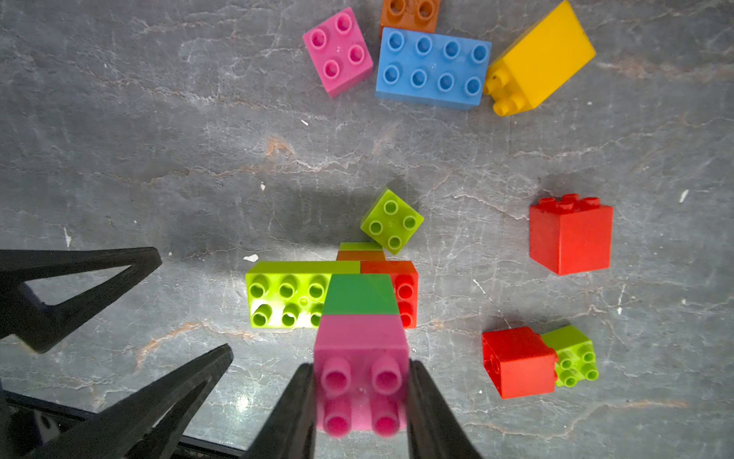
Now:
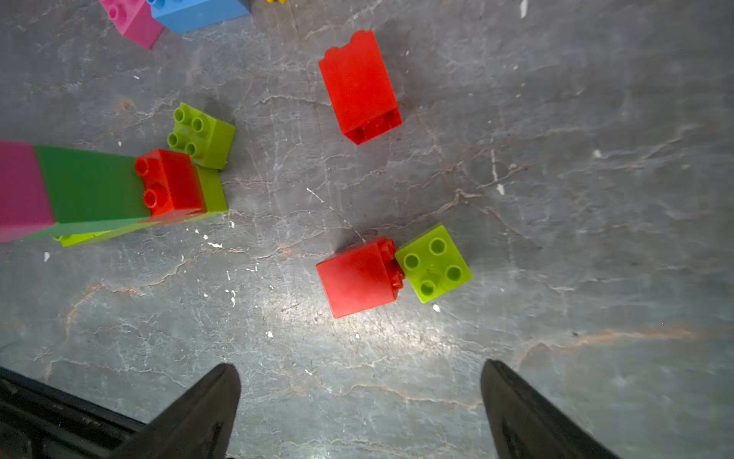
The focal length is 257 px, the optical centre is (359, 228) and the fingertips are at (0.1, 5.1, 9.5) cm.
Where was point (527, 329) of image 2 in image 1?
[600, 396]
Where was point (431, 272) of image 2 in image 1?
[577, 372]
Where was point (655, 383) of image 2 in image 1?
[657, 428]
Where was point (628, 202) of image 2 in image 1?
[687, 332]
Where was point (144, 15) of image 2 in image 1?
[359, 78]
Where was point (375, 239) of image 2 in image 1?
[521, 329]
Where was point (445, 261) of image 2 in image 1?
[588, 366]
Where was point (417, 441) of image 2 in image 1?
[502, 457]
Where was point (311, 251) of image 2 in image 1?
[461, 328]
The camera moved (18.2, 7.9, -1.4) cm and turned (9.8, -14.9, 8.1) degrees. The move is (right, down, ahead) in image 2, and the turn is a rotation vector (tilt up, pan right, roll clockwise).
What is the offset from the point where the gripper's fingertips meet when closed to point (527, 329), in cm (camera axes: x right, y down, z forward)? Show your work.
In image 1: (600, 396)
Lens distortion: small
Without the rotation = (600, 396) rotated by (-9.8, 14.9, -8.1) degrees = (888, 500)
Disparity in x = 888 − 527 = 361 px
Pixels from centre = 888 − 359 = 529 px
Depth = (focal length × move right − pixels from centre × move ahead) ÷ disparity = (257 × 18.2 − 529 × (-1.4)) ÷ 361 = (4677.4 − (-740.6)) ÷ 361 = 5418 ÷ 361 = 15.0 cm
Right of the camera ≈ 9.8 cm
Down from the camera ≈ 5.5 cm
Offset = (right, down, depth) − fingertips = (9.8, 5.5, 15.0) − (0.1, 5.1, 9.5) = (9.7, 0.4, 5.5) cm
Is that point where the fingertips would close? no
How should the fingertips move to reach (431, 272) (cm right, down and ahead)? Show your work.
In image 1: (577, 372)
Lens distortion: small
Without the rotation = (577, 372) rotated by (-9.8, 14.9, -8.1) degrees = (817, 452)
Disparity in x = 817 − 431 = 386 px
Pixels from centre = 817 − 359 = 458 px
Depth = (focal length × move right − pixels from centre × move ahead) ÷ disparity = (257 × 18.2 − 458 × (-1.4)) ÷ 386 = (4677.4 − (-641.2)) ÷ 386 = 5318.6 ÷ 386 = 13.8 cm
Right of the camera ≈ 3.9 cm
Down from the camera ≈ 2.2 cm
Offset = (right, down, depth) − fingertips = (3.9, 2.2, 13.8) − (0.1, 5.1, 9.5) = (3.8, -2.9, 4.3) cm
Is that point where the fingertips would close? no
